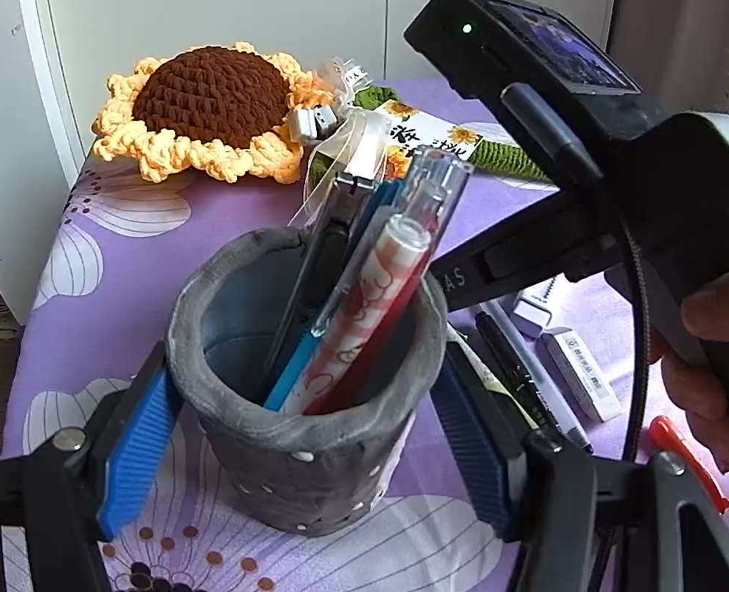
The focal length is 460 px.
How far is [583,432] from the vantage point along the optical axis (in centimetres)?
18.8

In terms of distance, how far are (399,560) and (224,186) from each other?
10.97 inches

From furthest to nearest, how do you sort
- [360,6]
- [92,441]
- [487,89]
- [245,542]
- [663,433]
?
[360,6] → [663,433] → [245,542] → [487,89] → [92,441]

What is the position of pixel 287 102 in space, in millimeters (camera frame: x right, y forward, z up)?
(-58, 326, 150)

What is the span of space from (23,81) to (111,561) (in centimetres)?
61.8

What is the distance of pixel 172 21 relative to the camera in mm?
518

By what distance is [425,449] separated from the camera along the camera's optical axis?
7.46 inches

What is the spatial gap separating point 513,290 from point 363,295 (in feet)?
0.145

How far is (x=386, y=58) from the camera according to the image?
676 millimetres

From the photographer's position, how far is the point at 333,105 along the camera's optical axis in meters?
0.322

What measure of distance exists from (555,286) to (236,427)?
211mm

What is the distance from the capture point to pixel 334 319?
0.107 metres

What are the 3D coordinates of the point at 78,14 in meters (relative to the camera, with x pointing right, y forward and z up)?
(-0.400, 0.453, 0.390)

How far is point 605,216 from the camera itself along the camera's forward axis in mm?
97

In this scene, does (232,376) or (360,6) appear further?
(360,6)

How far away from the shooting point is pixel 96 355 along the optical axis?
206 millimetres

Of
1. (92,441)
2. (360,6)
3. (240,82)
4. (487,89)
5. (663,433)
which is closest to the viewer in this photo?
(92,441)

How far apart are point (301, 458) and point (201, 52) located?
0.331 meters

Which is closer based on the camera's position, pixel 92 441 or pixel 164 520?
pixel 92 441

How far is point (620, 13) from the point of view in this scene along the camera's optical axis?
0.745m

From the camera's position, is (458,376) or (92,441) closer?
(92,441)

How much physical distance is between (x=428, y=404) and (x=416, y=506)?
1.96 inches

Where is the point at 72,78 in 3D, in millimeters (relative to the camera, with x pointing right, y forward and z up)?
(-434, 517, 316)
